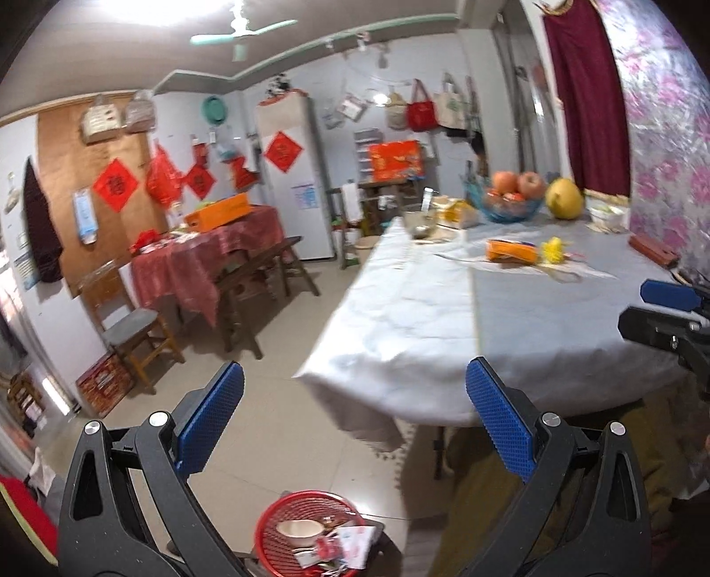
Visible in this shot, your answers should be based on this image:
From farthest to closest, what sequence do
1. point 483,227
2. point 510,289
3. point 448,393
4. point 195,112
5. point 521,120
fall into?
point 195,112
point 521,120
point 483,227
point 510,289
point 448,393

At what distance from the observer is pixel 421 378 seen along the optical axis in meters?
0.29

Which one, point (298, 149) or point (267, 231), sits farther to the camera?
point (298, 149)

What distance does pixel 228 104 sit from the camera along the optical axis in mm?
2408

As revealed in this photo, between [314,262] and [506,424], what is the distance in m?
2.88

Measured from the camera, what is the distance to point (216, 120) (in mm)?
2315

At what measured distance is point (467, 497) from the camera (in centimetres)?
22.8

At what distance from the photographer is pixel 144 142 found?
1557mm

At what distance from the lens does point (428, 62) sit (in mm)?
1901

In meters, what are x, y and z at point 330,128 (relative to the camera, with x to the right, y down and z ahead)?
(-0.261, -1.590, 2.470)

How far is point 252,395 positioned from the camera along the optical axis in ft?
4.03

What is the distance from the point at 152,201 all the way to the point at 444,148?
2.66 metres

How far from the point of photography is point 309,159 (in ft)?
7.74

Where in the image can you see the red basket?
(306, 531)

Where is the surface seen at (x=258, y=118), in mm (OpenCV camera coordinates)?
(-985, -1668, 2262)

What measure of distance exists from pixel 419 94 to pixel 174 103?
93.08 inches

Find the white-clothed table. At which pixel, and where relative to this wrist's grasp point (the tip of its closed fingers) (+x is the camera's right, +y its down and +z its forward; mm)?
[510, 311], offset (214, 2, 202)

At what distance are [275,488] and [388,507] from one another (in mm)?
409

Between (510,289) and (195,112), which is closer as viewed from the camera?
(510,289)
